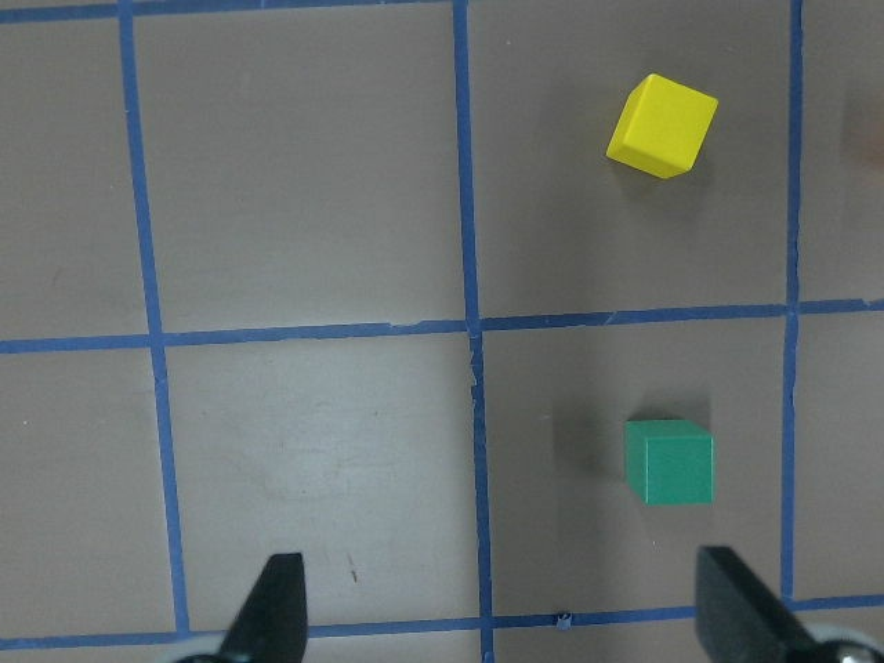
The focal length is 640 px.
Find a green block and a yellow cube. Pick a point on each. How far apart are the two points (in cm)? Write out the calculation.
Green block: at (670, 455), depth ≈ 44.7 cm
Yellow cube: at (665, 123), depth ≈ 42.3 cm
Difference across the image ≈ 22.4 cm
Depth difference = 44.7 − 42.3 = 2.4 cm
Distance = √(difference across the image² + depth difference²) = √(22.4² + 2.4²) = 22.5 cm
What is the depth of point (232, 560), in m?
0.506
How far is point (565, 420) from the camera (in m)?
0.496
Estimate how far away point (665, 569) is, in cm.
50.9
